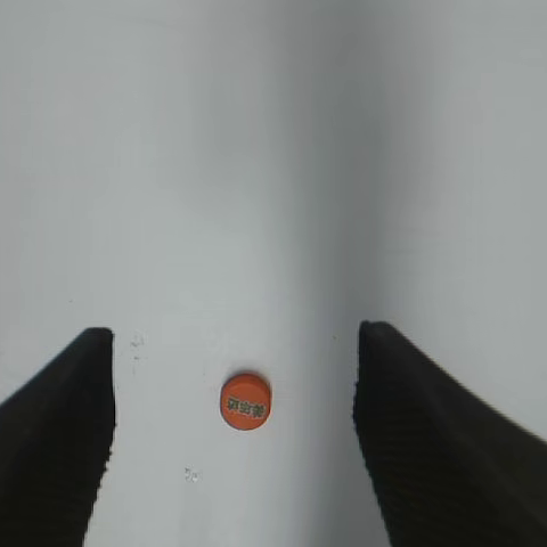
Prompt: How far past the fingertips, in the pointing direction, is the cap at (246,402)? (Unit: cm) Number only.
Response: 14.6

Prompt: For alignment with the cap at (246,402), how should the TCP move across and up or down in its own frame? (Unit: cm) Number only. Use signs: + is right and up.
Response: (0.8, -12.9)

